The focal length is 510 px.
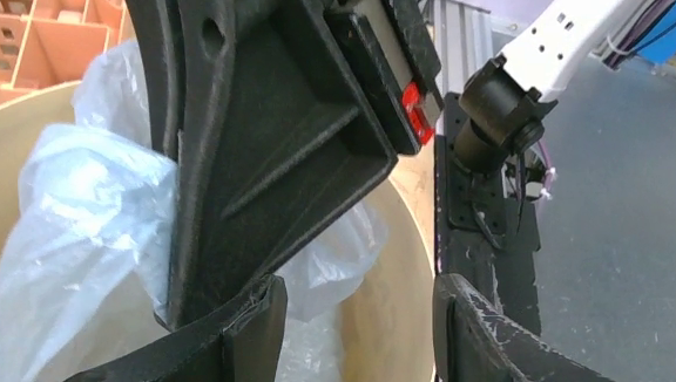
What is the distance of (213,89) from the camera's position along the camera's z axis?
12.1 cm

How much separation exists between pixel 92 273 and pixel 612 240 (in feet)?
1.977

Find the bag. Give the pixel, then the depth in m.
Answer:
[75, 245], 0.121 m

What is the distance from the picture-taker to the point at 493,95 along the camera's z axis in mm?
477

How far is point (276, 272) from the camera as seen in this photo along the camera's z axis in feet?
0.487

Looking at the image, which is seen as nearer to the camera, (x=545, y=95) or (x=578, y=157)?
(x=545, y=95)

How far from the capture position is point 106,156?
12.9cm

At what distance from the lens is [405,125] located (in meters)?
0.147

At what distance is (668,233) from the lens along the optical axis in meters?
0.605

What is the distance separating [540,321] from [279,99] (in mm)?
459

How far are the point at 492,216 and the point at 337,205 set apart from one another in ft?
1.450

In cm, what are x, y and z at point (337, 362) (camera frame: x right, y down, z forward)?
(0.0, 9.9, 29.0)

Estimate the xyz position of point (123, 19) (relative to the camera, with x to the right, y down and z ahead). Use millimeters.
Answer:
(-224, -181, 560)

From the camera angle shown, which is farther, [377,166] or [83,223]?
[377,166]

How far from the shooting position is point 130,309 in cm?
12.9

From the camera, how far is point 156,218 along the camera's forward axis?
0.130 metres

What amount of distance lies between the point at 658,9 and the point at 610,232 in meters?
0.359

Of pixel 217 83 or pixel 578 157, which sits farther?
pixel 578 157
